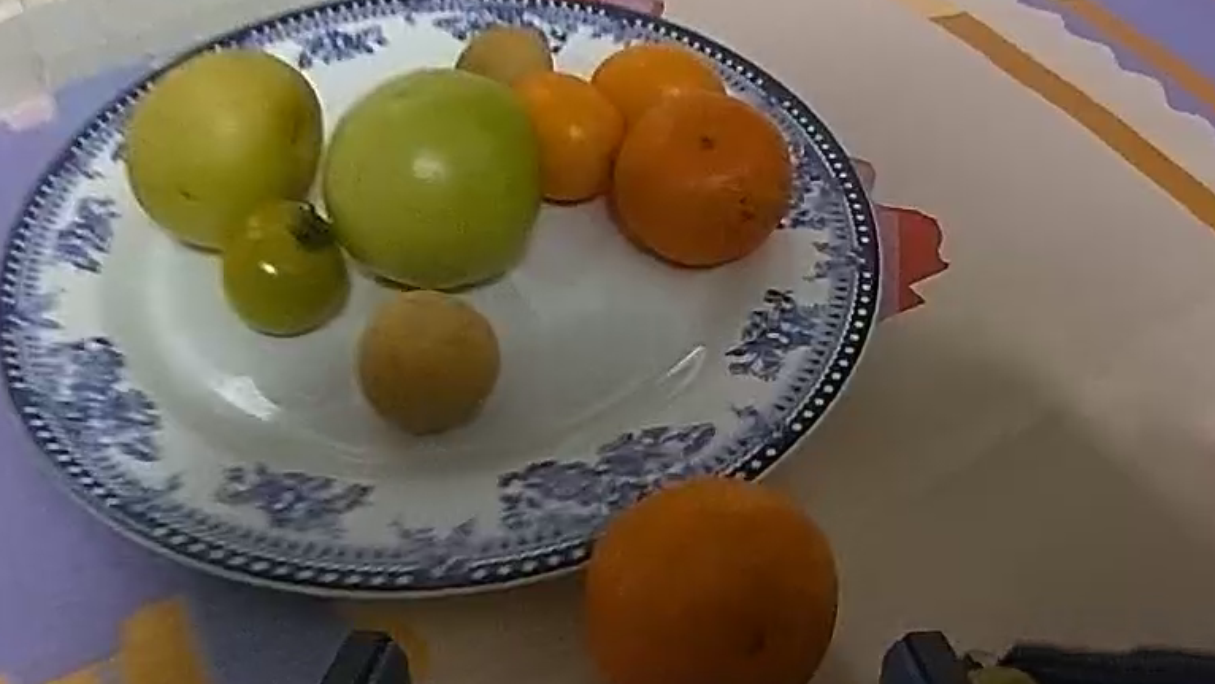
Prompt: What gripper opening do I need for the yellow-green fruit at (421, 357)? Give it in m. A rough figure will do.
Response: It measures about 0.03 m.

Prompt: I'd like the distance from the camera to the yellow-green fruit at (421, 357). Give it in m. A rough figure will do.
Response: Maybe 0.18 m.

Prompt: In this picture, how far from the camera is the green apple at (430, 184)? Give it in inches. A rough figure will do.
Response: The depth is 8 in.

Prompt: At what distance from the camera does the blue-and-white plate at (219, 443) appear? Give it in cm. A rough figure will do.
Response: Approximately 18 cm.

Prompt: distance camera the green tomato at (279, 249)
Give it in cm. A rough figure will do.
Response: It's roughly 19 cm from the lens.

